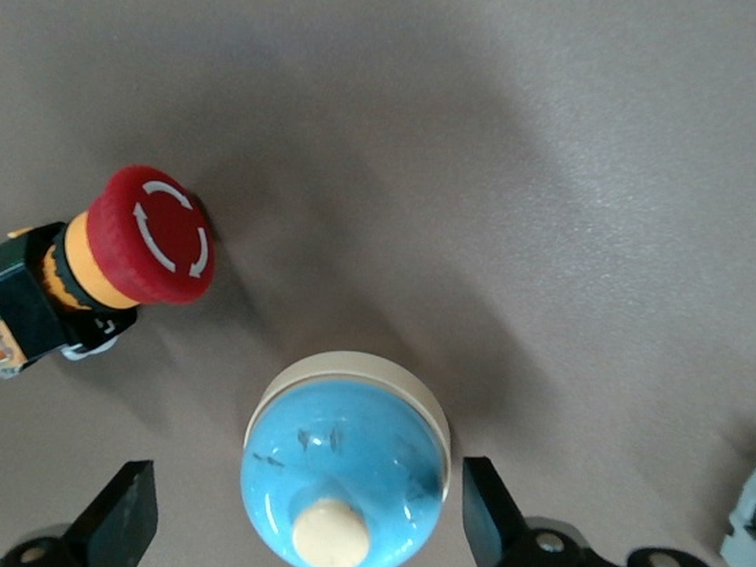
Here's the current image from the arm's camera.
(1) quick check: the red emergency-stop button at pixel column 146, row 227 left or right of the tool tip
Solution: left
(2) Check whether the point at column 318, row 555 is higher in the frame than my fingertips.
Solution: no
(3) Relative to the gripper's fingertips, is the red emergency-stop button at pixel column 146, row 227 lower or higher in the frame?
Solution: higher
